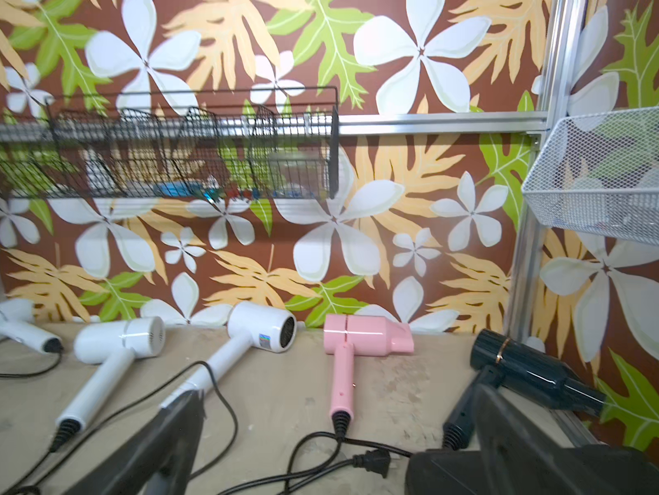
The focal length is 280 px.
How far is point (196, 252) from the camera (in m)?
0.62
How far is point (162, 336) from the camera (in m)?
0.53
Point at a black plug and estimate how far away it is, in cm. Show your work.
Position in the image: (375, 459)
Endpoints: (359, 454), (389, 465)
Size in pixels = √((389 - 359)² + (465 - 454)²) = 32 px
Physical size ≈ 3.4 cm
Distance from the camera = focal length · physical size / size in pixels = 280 · 3.4 / 32 = 29.8 cm
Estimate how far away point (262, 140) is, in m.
0.52
